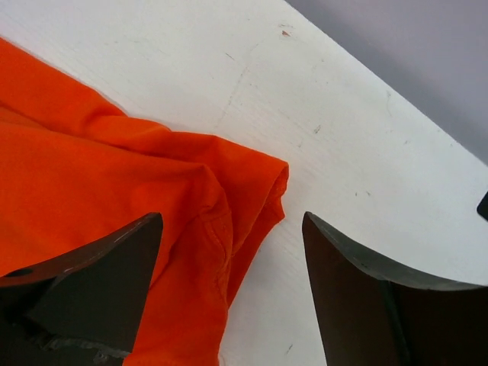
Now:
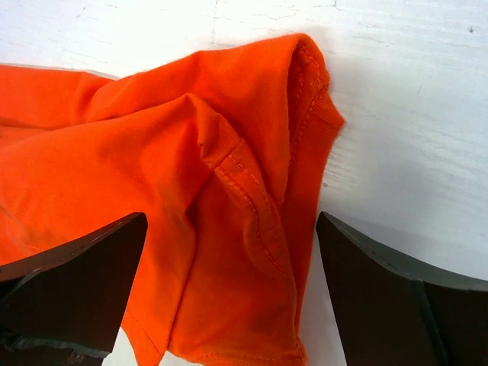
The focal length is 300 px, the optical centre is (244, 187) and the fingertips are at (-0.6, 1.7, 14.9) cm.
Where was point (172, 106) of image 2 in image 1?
[189, 167]
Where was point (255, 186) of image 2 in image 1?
[229, 243]
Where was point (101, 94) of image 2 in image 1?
[115, 122]
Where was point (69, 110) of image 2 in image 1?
[73, 119]
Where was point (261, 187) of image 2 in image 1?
[231, 244]
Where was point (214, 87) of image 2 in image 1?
[219, 165]
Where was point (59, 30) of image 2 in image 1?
[79, 42]
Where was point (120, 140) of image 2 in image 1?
[129, 171]
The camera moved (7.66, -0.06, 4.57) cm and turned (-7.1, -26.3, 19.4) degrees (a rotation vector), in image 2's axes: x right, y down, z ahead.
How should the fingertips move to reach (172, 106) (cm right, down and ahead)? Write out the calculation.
Match in image 1: (189, 167)
Lens distortion: small
Without the rotation = (189, 167) rotated by (7.1, 26.3, -19.4) degrees = (317, 125)
Disparity in x = 317 - 172 = 145 px
Pixels from centre = 317 - 244 = 73 px
Depth = (focal length * move right - pixels from centre * move ahead) / disparity = (300 * 7.66 - 73 * 4.57) / 145 = (2298 - 333.61) / 145 = 1964.39 / 145 = 13.5 cm
Right of the camera = (x - centre x) * depth / focal length = (172 - 244) * 13.5 / 300 = -3.2 cm
Down from the camera = (y - centre y) * depth / focal length = (106 - 187) * 13.5 / 300 = -3.6 cm
Offset = (right, down, depth) - fingertips = (-3.2, -3.6, 13.5) - (-0.6, 1.7, 14.9) = (-2.6, -5.3, -1.4) cm
Between the fingers? no
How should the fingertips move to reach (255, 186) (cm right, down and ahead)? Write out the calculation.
Match in image 1: (229, 243)
Lens distortion: small
Without the rotation = (229, 243) rotated by (7.1, 26.3, -19.4) degrees = (386, 186)
Disparity in x = 386 - 255 = 131 px
Pixels from centre = 386 - 244 = 142 px
Depth = (focal length * move right - pixels from centre * move ahead) / disparity = (300 * 7.66 - 142 * 4.57) / 131 = (2298 - 648.94) / 131 = 1649.06 / 131 = 12.6 cm
Right of the camera = (x - centre x) * depth / focal length = (255 - 244) * 12.6 / 300 = 0.5 cm
Down from the camera = (y - centre y) * depth / focal length = (186 - 187) * 12.6 / 300 = 0.0 cm
Offset = (right, down, depth) - fingertips = (0.5, 0.0, 12.6) - (-0.6, 1.7, 14.9) = (1.1, -1.7, -2.3) cm
Between the fingers? no
